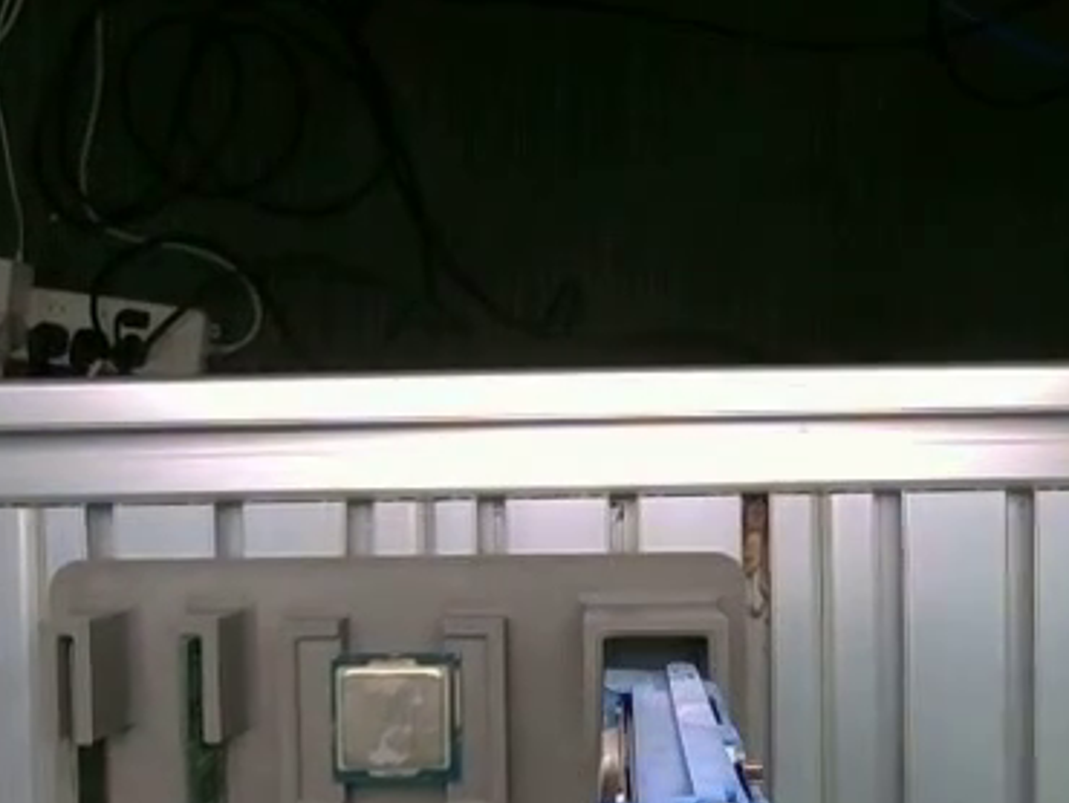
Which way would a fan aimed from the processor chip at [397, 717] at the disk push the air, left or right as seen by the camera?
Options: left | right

right

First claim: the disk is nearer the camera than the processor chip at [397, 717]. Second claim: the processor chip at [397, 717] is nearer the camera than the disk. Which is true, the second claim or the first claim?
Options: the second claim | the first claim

the first claim

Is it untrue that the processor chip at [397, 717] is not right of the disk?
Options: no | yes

no

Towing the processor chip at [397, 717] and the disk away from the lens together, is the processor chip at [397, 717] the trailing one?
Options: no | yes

no

